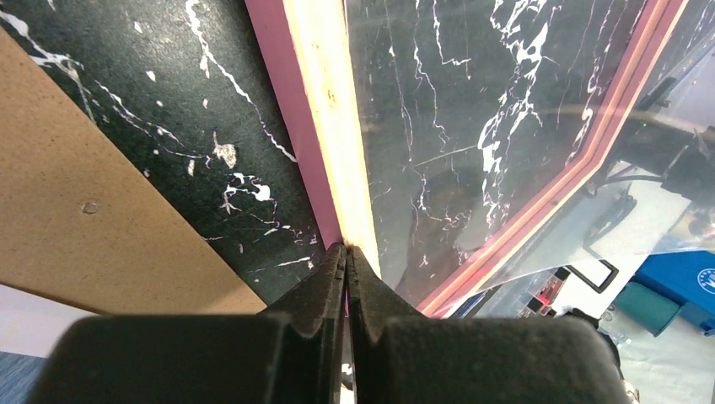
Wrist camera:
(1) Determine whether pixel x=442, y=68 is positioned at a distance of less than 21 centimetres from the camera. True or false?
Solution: true
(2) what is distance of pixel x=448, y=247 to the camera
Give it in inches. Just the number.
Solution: 11.0
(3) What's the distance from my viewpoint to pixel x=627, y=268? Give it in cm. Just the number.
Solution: 210.0
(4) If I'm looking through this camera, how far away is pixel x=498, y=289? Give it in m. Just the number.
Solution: 0.496
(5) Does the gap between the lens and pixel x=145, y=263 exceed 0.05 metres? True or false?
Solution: true
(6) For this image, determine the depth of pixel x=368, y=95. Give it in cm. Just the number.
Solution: 13.5
